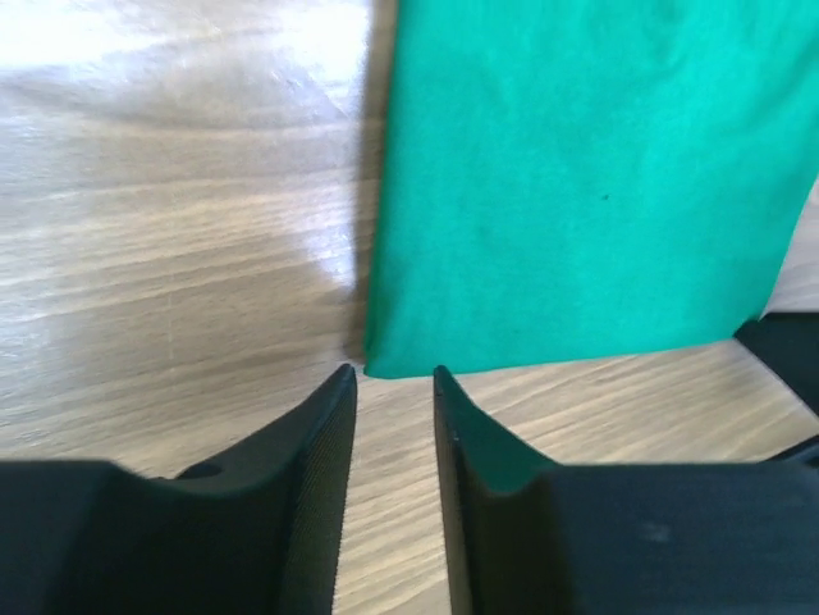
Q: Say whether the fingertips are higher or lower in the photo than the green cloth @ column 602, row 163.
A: lower
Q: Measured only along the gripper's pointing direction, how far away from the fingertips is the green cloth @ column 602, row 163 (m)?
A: 0.083 metres
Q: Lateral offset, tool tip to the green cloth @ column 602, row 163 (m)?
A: right 0.078 metres
